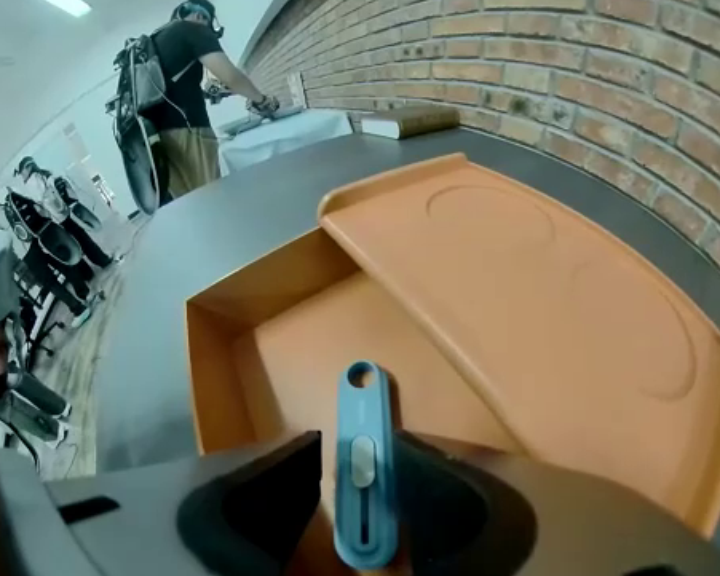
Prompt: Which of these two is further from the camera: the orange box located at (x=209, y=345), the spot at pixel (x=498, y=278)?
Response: the orange box located at (x=209, y=345)

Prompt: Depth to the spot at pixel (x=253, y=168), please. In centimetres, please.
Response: 53.8 cm

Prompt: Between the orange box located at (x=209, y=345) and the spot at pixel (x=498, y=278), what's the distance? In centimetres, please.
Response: 17.1 cm

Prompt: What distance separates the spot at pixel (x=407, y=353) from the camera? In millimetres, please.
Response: 148 mm

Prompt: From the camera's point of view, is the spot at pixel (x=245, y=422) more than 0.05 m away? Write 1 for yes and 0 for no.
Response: 1

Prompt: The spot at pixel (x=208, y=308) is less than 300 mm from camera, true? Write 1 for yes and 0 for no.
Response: 1

